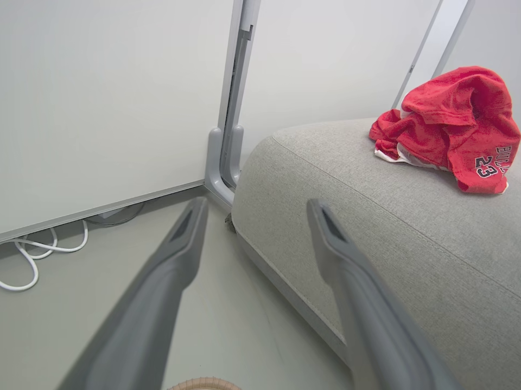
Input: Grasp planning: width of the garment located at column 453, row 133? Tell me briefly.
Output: Probably around 6.9 in.
